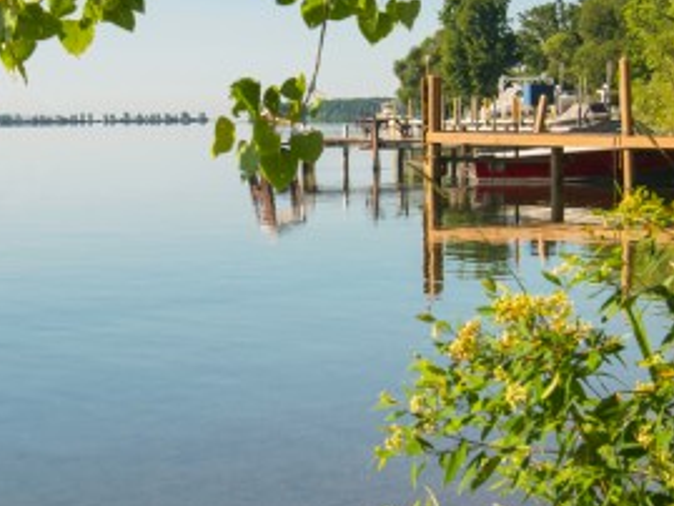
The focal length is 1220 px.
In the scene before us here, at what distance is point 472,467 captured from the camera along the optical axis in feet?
12.2

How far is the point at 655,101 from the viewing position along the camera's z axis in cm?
6576

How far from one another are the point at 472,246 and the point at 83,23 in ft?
113

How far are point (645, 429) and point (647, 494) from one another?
226 millimetres

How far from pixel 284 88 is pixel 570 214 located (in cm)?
4403

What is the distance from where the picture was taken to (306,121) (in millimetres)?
3008

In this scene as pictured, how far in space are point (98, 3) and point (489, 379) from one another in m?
1.65

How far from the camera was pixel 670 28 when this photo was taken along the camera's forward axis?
64.7 meters

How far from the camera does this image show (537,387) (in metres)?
3.55

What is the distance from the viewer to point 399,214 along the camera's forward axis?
54444 mm

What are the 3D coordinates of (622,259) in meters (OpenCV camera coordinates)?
(0.96, 0.02, 4.18)

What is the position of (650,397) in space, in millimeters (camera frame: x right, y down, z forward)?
(898, 412, 3586)

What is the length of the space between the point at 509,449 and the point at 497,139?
112ft

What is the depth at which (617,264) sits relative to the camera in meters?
4.12

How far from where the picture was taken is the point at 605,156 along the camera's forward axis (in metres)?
55.6

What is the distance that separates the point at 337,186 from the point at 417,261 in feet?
138

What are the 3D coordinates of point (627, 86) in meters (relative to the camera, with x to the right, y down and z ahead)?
(7.48, -4.31, 31.77)

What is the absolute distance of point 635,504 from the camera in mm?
3326
